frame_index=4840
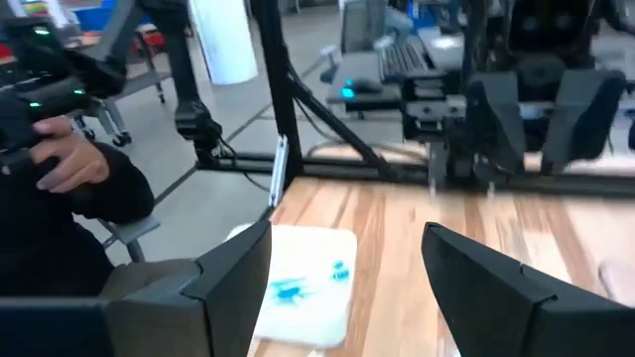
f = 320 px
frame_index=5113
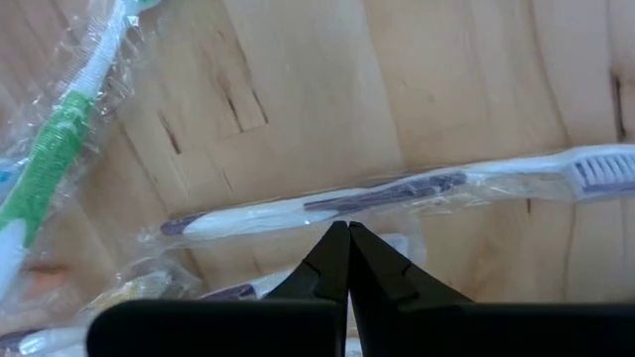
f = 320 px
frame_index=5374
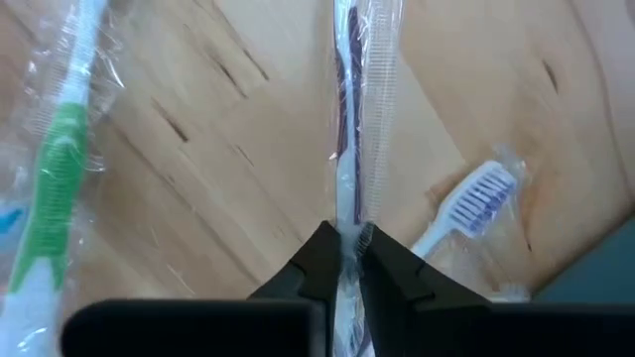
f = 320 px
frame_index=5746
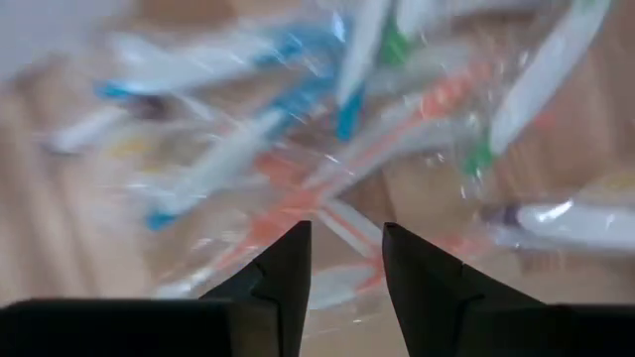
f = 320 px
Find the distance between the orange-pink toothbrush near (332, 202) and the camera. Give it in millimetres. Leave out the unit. 142
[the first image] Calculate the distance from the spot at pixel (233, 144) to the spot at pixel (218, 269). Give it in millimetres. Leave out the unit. 2893
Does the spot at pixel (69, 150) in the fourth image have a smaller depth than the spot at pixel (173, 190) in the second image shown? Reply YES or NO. NO.
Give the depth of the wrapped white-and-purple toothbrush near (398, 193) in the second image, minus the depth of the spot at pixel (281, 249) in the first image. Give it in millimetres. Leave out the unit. -373
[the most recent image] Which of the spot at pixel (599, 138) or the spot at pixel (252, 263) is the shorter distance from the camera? spot at pixel (252, 263)
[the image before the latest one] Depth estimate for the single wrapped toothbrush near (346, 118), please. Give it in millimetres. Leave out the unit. 119
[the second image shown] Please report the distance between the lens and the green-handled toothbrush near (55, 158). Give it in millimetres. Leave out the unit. 112
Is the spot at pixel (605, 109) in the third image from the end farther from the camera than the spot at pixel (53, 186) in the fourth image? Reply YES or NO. NO.
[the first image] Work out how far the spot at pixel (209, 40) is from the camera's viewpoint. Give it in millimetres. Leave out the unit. 3970
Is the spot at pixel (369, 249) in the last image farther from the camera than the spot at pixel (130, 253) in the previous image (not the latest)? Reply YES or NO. YES.
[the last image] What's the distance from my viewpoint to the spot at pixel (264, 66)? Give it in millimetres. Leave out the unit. 120
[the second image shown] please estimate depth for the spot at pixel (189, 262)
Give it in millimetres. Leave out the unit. 140
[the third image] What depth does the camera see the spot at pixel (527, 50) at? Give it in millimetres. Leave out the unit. 119
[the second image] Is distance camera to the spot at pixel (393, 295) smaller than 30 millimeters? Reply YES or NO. NO.
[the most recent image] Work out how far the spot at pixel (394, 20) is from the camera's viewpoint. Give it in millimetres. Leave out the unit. 110
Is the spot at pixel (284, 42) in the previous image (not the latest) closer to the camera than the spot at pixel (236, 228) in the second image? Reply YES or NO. YES.
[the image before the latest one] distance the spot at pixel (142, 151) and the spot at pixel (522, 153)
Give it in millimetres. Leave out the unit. 146
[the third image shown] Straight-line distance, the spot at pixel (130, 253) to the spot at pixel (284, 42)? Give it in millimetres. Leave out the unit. 99
